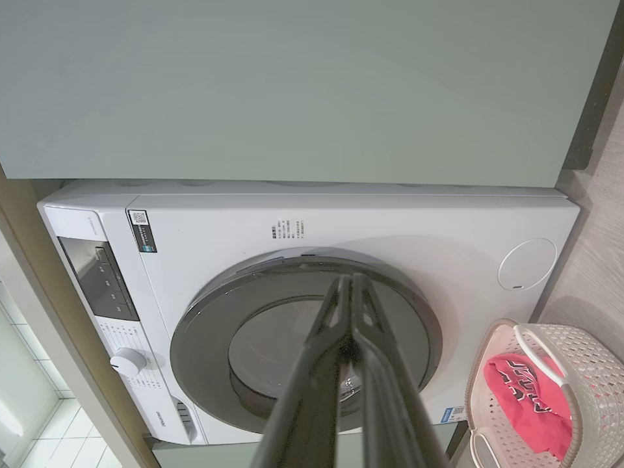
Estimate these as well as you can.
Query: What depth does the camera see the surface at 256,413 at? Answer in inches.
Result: 26.0in.
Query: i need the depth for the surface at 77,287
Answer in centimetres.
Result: 55.8cm.
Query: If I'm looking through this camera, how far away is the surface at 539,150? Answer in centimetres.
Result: 45.4cm.
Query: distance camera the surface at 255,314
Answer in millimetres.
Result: 550mm.
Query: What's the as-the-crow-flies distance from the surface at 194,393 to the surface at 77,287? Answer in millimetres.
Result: 271mm.
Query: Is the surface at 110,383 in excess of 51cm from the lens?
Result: Yes.
